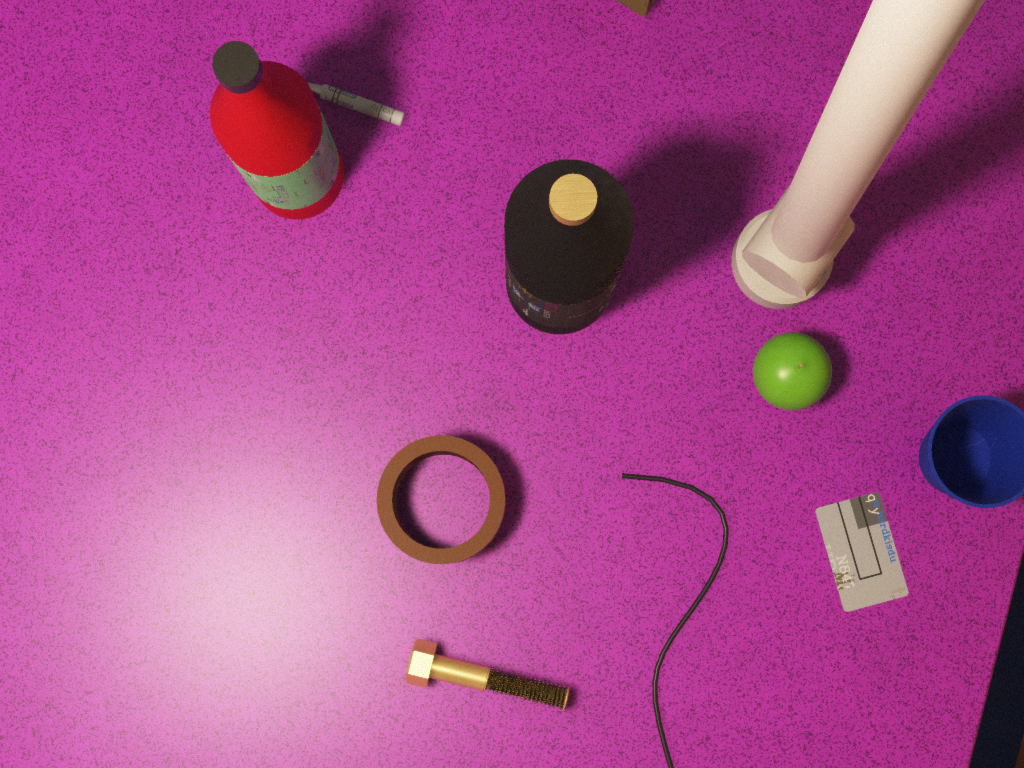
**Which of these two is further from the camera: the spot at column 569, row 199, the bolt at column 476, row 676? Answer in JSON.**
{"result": "bolt at column 476, row 676"}

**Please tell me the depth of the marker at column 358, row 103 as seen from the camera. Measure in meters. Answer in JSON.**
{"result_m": 1.33}

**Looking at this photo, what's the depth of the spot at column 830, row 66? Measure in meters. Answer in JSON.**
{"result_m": 1.35}

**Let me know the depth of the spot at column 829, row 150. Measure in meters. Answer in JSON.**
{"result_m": 0.95}

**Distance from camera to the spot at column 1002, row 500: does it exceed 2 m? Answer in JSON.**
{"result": false}

